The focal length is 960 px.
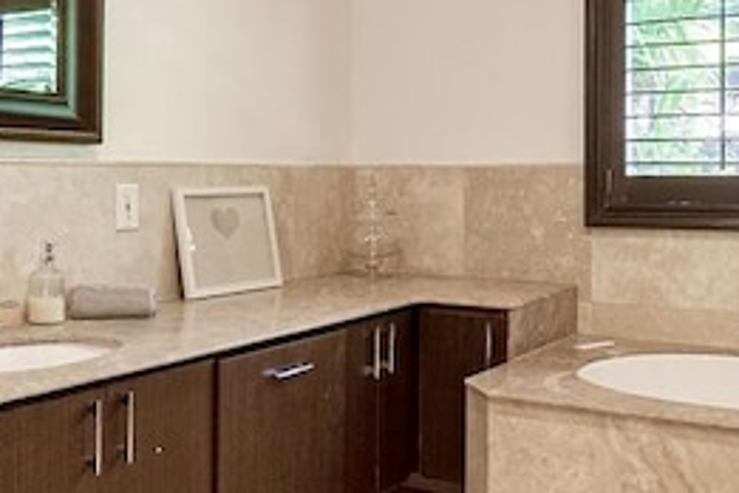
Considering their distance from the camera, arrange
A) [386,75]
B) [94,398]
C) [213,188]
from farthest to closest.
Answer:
[386,75]
[213,188]
[94,398]

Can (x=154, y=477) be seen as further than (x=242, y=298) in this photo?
No

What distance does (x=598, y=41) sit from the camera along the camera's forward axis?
122 inches

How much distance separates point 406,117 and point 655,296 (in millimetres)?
1151

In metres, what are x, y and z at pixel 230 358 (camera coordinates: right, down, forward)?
(-0.31, 0.25, 2.24)

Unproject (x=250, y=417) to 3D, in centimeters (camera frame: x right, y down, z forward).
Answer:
(-27, 40, 230)

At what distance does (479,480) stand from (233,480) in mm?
672

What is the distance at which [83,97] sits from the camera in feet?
8.48

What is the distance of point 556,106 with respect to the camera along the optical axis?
10.7 feet

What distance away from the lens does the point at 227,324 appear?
2456mm

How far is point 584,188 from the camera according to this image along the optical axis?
10.5 feet

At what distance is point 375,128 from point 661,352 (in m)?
1.40

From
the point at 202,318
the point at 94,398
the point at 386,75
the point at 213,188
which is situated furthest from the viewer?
the point at 386,75

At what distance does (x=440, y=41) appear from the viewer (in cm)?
350

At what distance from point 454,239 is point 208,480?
61.7 inches

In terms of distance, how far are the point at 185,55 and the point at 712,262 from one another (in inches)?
69.5

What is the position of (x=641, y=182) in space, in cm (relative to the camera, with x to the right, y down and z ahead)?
(89, -21, 308)

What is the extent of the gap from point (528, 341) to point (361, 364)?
1.81ft

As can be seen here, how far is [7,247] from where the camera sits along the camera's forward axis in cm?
243

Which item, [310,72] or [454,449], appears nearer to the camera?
[454,449]

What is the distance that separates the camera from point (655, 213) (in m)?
3.04

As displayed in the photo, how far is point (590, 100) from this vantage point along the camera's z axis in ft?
10.3

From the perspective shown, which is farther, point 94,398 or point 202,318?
point 202,318
